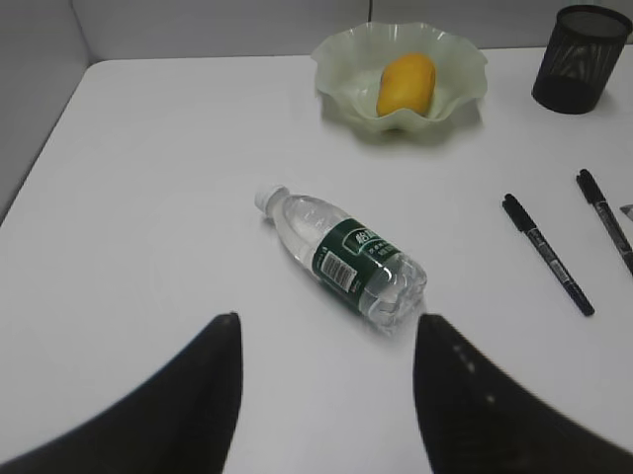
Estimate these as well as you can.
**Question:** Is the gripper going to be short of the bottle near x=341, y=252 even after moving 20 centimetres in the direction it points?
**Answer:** yes

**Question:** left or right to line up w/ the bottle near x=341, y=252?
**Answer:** right

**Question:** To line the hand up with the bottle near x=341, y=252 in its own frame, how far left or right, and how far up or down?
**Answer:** right 1.6 centimetres and down 8.7 centimetres

